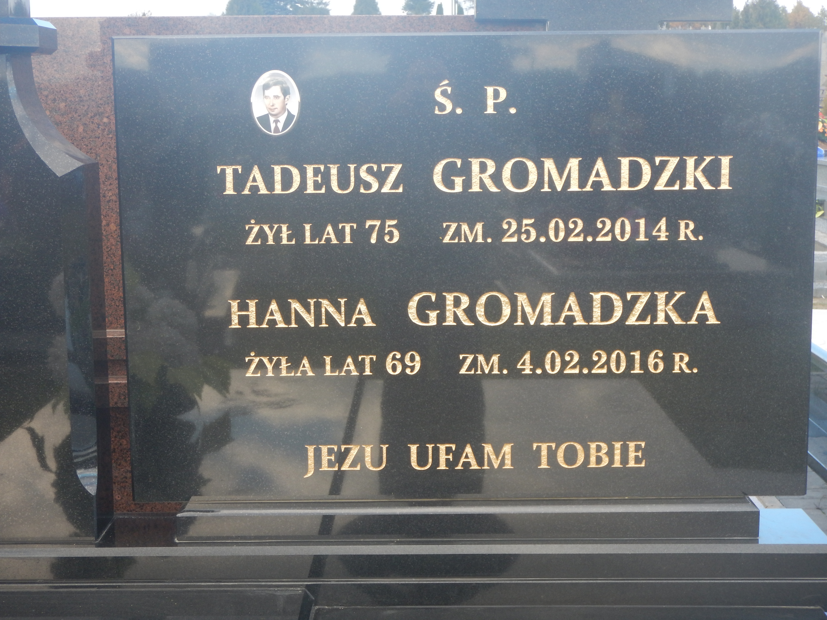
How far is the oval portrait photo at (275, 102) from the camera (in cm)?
245.1
